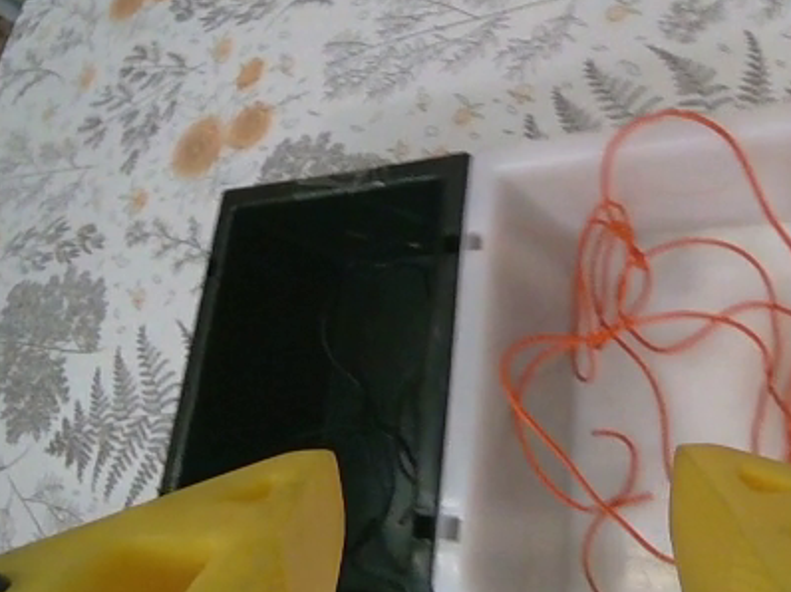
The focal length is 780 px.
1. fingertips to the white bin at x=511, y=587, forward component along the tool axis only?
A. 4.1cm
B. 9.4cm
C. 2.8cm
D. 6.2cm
B.
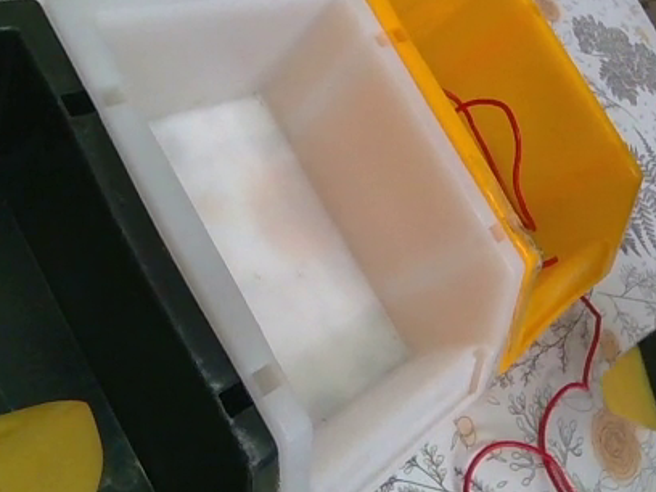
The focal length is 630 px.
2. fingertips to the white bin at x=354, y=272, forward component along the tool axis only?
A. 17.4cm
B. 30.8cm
A.
